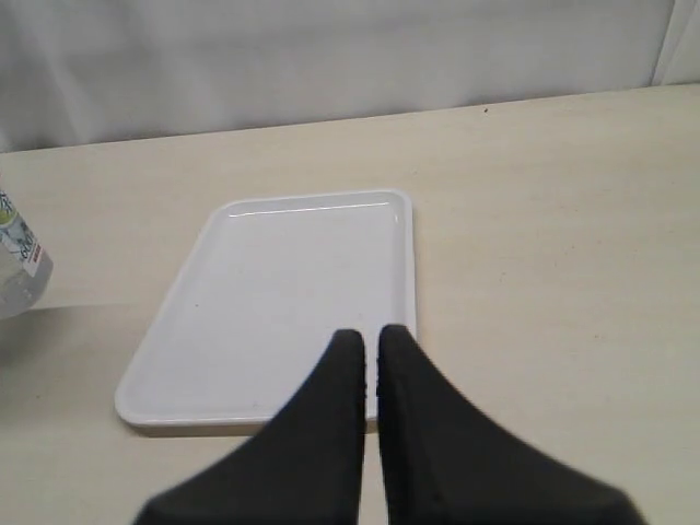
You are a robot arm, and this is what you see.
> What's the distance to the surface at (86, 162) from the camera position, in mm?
706 mm
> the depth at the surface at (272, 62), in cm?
70.6 cm
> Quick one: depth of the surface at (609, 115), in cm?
64.4 cm
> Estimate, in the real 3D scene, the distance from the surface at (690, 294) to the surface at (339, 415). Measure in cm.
39.2 cm
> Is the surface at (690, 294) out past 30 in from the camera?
No
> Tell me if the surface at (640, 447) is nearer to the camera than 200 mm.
No
